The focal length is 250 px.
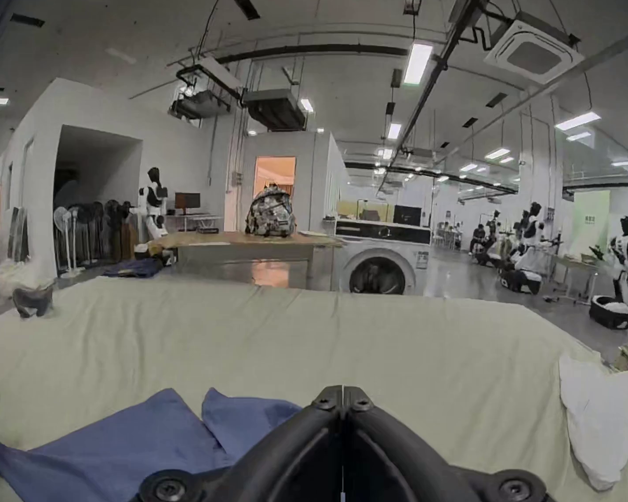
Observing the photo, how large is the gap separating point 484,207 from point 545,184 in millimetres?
2239

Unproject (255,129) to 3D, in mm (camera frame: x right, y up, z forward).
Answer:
(-1728, 3486, 6577)

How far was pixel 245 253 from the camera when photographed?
1181mm

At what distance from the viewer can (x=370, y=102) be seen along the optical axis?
7.27 metres

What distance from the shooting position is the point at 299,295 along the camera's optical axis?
916 millimetres

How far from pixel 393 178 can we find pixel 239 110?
199.49 inches

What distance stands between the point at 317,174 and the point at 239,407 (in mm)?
6437

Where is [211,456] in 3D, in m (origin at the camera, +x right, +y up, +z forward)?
(-0.146, -0.262, 0.236)

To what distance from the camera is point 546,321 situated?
65.9 centimetres

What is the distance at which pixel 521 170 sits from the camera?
4.97 meters

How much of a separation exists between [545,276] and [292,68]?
831.8 cm

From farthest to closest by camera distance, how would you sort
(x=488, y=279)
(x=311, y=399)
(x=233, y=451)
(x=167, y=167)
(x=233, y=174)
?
(x=233, y=174), (x=167, y=167), (x=488, y=279), (x=311, y=399), (x=233, y=451)

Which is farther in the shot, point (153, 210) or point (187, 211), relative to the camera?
point (187, 211)

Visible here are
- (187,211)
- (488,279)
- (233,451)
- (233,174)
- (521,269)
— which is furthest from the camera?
(233,174)

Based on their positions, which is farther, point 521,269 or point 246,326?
point 521,269

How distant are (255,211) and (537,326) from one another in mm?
1441

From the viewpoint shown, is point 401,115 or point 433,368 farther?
point 401,115

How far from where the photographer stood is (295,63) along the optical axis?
5585 mm

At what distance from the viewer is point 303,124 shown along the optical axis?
6292mm

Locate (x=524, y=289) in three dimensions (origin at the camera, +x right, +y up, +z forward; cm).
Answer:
(344.1, -54.8, 309.3)

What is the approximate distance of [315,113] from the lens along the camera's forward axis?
7.62m

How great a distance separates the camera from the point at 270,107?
16.506ft

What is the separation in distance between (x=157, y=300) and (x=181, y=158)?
5772 mm
